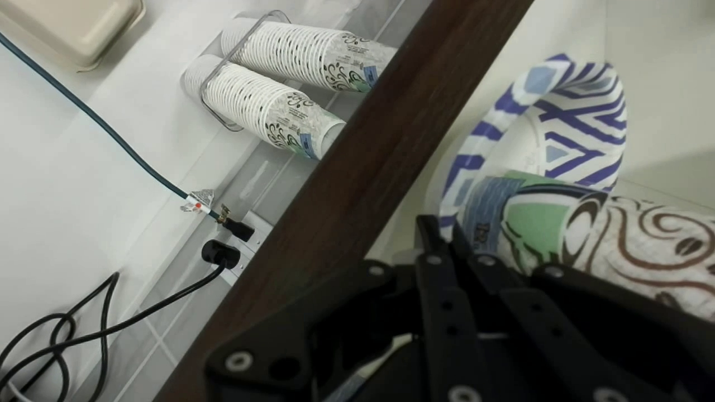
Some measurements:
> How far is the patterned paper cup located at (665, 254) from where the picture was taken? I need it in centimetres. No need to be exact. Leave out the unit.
13
